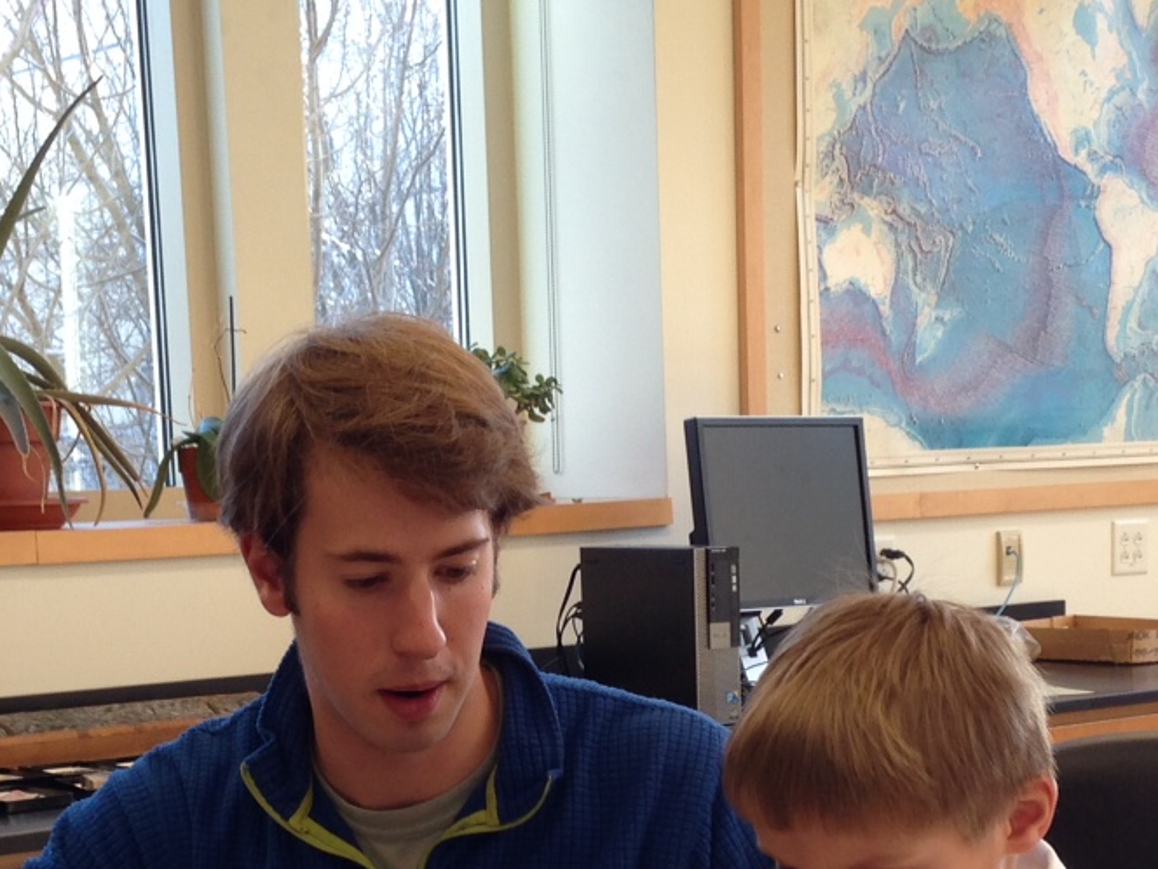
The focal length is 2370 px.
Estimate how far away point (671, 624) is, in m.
3.684
